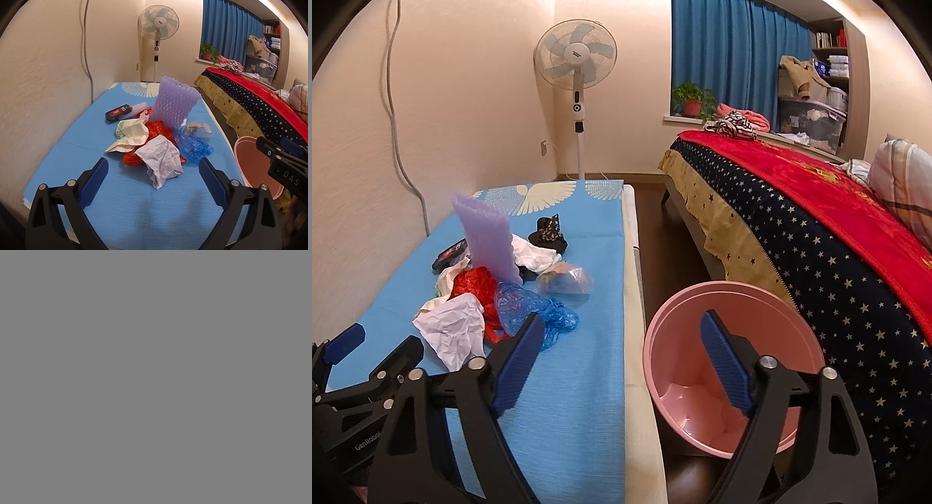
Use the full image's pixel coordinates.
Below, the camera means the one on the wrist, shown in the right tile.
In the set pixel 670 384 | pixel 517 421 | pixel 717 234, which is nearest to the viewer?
pixel 517 421

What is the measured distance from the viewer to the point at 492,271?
0.26 meters

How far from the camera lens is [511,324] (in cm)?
23.7

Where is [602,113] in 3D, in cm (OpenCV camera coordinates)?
(-13.2, -92.4, 136.9)

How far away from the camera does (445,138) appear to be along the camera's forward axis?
43.6 cm

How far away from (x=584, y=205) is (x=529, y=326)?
0.45 metres

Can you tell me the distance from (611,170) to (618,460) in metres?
1.66

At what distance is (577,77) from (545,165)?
0.57 metres

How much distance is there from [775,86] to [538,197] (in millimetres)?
2566

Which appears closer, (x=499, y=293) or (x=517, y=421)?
(x=517, y=421)

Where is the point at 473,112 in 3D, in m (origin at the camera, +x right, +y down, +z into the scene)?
(-0.459, -0.440, 0.536)

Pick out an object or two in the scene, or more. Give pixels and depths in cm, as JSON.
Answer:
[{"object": "pink bin", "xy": [731, 302], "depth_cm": 33.3}]

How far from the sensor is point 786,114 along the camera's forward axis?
165.5 cm

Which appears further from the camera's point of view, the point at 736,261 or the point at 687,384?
the point at 736,261

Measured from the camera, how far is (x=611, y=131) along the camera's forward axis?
144.7 centimetres

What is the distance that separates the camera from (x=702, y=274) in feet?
3.01

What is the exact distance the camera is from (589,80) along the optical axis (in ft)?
3.47

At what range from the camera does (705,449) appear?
0.15 metres
